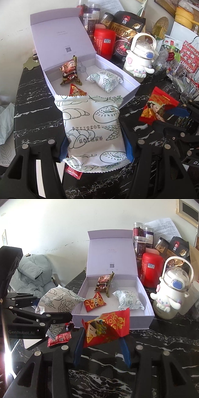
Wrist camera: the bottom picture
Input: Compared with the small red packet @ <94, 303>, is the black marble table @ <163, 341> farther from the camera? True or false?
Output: False.
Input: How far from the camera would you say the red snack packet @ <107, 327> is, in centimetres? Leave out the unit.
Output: 10.4
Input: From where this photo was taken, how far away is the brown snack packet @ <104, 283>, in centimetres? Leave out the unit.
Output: 35.2
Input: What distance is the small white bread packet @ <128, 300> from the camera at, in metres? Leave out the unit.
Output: 0.269
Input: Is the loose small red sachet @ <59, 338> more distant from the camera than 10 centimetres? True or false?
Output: True.
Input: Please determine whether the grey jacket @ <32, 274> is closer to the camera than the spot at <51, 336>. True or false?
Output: False.
